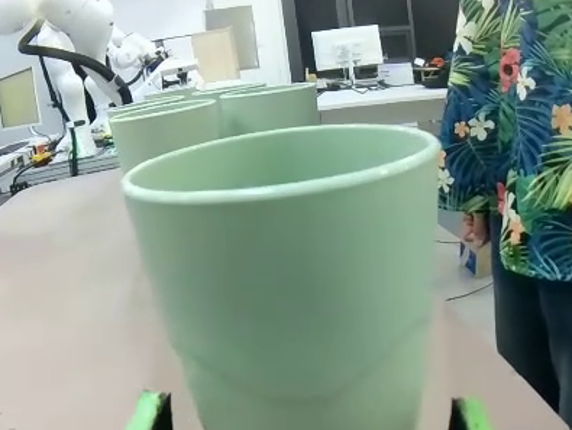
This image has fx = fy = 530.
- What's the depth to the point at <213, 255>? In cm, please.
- Somewhere near 10.2 cm.
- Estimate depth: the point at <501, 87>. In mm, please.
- The camera is 528 mm from the point at <501, 87>.
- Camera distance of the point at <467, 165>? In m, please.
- About 0.604 m.
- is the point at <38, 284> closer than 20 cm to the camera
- Nope.
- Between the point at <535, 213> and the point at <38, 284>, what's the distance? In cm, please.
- About 54.0 cm apart.
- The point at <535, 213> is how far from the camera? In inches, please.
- Its depth is about 18.6 in.
